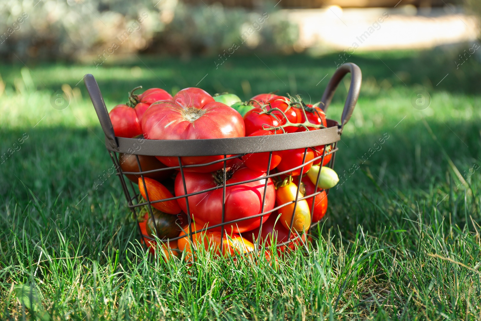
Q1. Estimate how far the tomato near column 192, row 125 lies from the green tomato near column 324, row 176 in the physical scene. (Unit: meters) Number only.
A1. 0.176

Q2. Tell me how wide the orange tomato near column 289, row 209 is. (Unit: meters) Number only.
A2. 0.034

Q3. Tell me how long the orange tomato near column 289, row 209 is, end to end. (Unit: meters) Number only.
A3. 0.056

